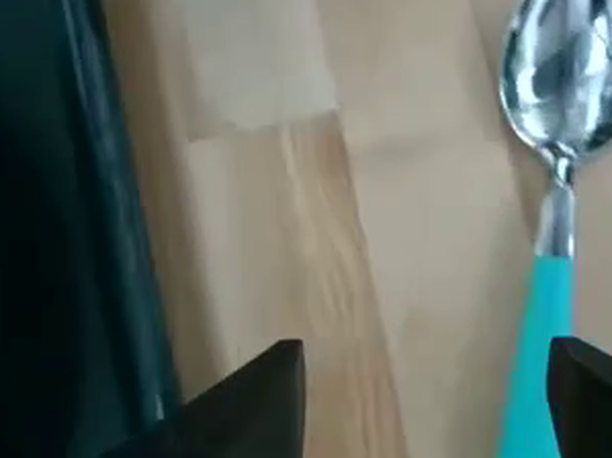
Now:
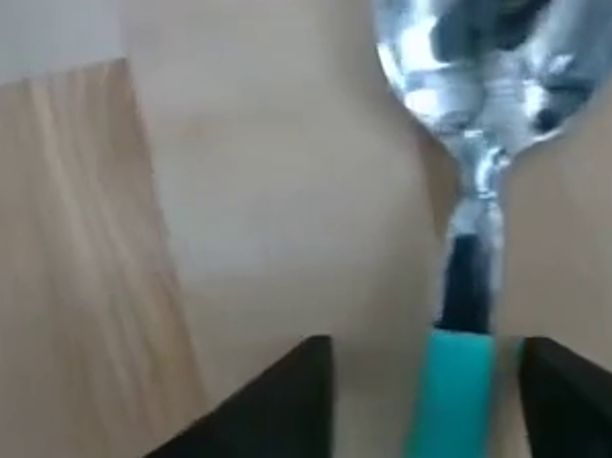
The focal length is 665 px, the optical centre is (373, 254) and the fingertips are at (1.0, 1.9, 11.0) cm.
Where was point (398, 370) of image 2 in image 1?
[502, 322]
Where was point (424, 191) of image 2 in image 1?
[519, 203]
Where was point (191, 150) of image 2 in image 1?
[374, 166]
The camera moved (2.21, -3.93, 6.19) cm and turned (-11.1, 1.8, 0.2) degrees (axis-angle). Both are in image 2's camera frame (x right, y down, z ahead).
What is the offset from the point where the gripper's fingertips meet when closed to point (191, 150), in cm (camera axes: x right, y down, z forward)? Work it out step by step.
Same point in image 1: (374, 166)
Lens distortion: small
With the camera's turn undone = (374, 166) rotated by (11.1, -1.8, -0.2) degrees = (352, 30)
Parallax in x = 352 − 191 = 161 px
Pixels from centre = 352 − 373 = -21 px
Depth = (focal length × move right − pixels from centre × move ahead) / parallax = (665 × 2.21 − (-21) × 6.19) / 161 = (1469.65 − (-129.99)) / 161 = 1599.64 / 161 = 9.9 cm
Right of the camera = (x − centre x) × depth / focal length = (191 − 373) × 9.9 / 665 = -2.7 cm
Down from the camera = (y − centre y) × depth / focal length = (150 − 254) × 9.9 / 665 = -1.5 cm
Offset = (right, down, depth) − fingertips = (-2.7, -1.5, 9.9) − (1.0, 1.9, 11.0) = (-3.7, -3.4, -1.1) cm
Between the fingers? no
